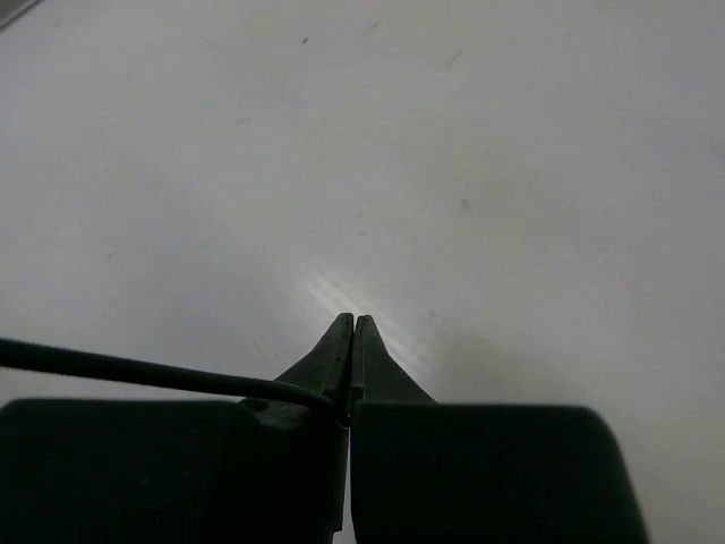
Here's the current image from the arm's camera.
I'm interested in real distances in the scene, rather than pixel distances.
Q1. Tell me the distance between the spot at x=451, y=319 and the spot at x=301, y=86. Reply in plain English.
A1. The distance of the spot at x=451, y=319 from the spot at x=301, y=86 is about 18 cm.

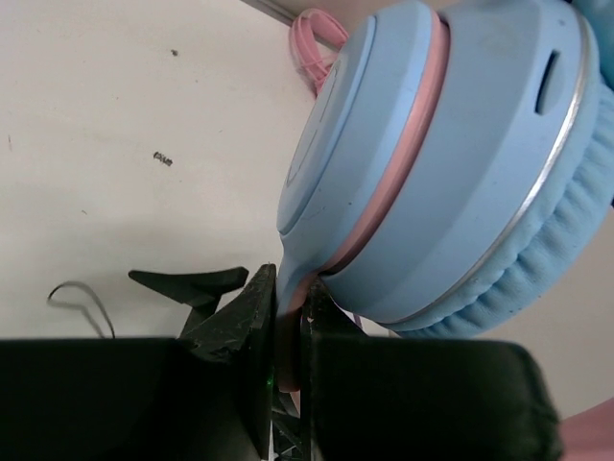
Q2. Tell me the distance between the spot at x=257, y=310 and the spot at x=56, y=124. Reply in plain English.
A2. The distance of the spot at x=257, y=310 from the spot at x=56, y=124 is about 46 cm.

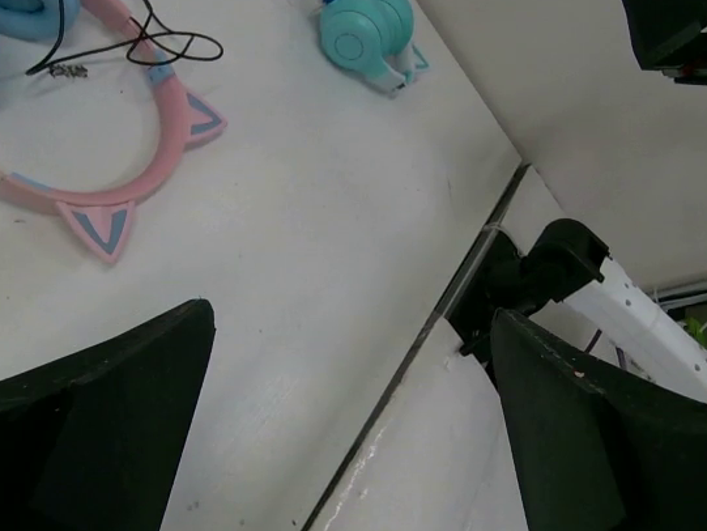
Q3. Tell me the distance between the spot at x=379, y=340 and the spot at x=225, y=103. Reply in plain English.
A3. The distance of the spot at x=379, y=340 from the spot at x=225, y=103 is about 27 cm.

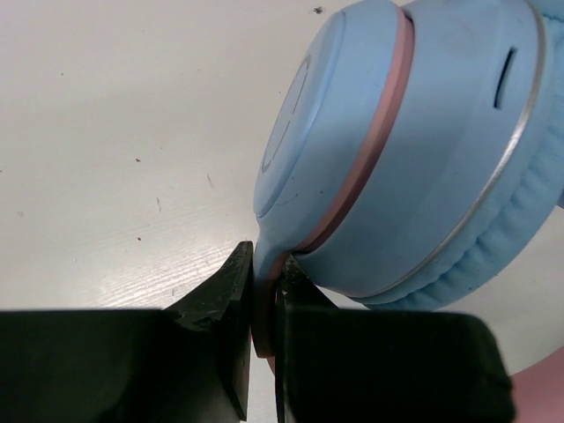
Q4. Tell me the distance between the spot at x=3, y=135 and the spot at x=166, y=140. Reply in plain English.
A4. The distance of the spot at x=3, y=135 from the spot at x=166, y=140 is about 19 cm.

